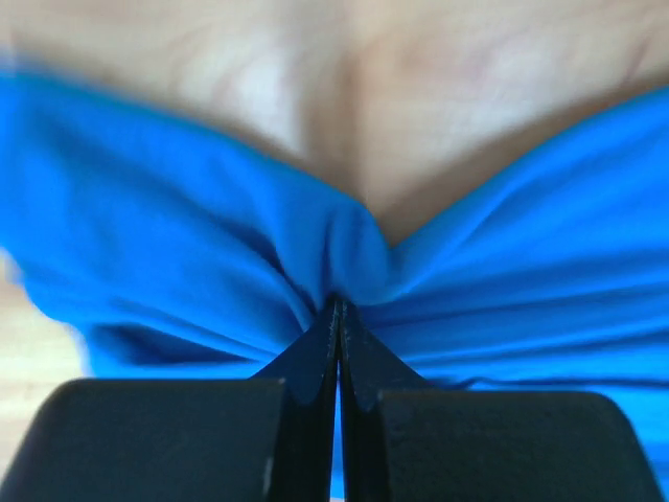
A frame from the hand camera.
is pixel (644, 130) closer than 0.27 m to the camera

yes

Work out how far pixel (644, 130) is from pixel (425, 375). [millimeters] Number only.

108

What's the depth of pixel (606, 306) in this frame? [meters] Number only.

0.140

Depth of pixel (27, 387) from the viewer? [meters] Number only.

0.198

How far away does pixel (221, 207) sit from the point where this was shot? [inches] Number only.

5.3

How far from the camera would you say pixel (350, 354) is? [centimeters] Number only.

9.3

